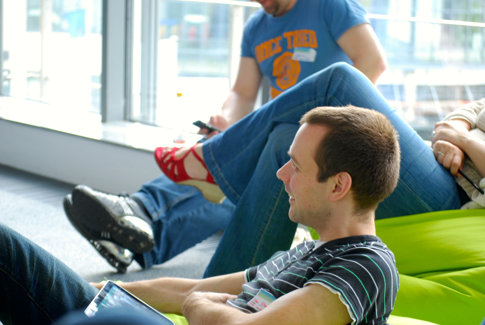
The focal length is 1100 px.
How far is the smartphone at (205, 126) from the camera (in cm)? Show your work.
Edges: (196, 120), (220, 132)
Actual size across the line of sight ≈ 8.6 cm
Apparent size = √((220 − 196)² + (132 − 120)²) = 27 px
Distance from the camera = focal length × actual size ÷ apparent size = 1100 × 8.6 ÷ 27 = 350.4 cm
